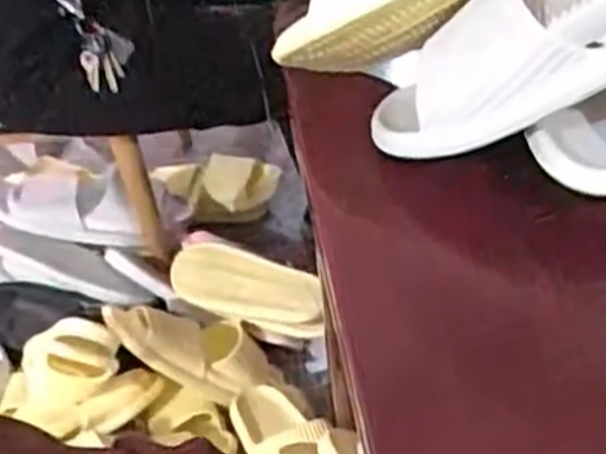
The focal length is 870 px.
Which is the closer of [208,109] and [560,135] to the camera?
[560,135]

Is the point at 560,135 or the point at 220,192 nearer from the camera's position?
the point at 560,135

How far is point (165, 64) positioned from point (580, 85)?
0.758 m

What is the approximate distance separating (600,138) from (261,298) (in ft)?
2.748

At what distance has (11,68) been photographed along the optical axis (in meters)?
1.123

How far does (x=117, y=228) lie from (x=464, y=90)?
3.328ft

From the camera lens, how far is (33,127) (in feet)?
3.935

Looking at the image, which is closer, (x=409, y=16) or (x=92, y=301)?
(x=409, y=16)

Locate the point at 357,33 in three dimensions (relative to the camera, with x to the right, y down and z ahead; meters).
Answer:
(0.036, -0.125, 0.563)

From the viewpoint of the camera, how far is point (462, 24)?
21.21 inches

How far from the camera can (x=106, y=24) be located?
1083 millimetres

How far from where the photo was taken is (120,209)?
4.729ft

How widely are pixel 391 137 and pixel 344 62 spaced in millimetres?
93

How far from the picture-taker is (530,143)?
1.690 feet

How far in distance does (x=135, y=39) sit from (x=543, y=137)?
2.347 ft

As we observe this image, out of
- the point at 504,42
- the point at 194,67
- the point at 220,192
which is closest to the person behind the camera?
the point at 504,42

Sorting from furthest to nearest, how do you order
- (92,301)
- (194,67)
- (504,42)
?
(92,301)
(194,67)
(504,42)

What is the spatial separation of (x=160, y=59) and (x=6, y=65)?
0.182 meters

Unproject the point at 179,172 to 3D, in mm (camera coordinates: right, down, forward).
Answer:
(-226, -100, 1644)

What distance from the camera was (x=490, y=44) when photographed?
1.650 feet

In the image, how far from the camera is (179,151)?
70.22 inches

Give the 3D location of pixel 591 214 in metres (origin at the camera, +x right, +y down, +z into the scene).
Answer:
(0.186, -0.008, 0.545)

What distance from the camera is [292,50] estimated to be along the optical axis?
581 millimetres
